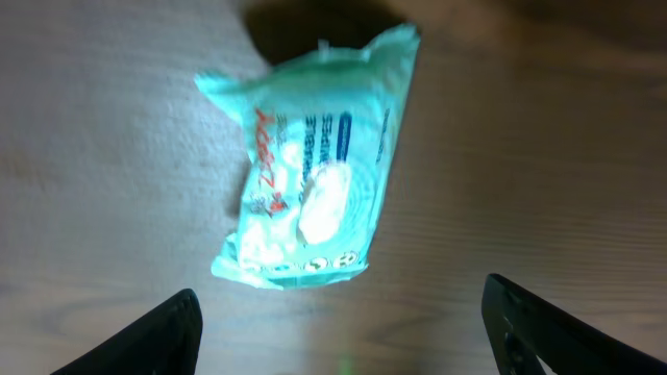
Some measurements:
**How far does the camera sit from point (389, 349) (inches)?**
roughly 10.8 inches

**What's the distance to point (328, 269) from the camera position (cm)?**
roughly 15.3 centimetres

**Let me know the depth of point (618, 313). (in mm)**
roughly 258 millimetres

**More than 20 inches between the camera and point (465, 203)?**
no

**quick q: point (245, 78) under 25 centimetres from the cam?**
yes

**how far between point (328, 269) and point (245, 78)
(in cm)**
roughly 8.9 centimetres

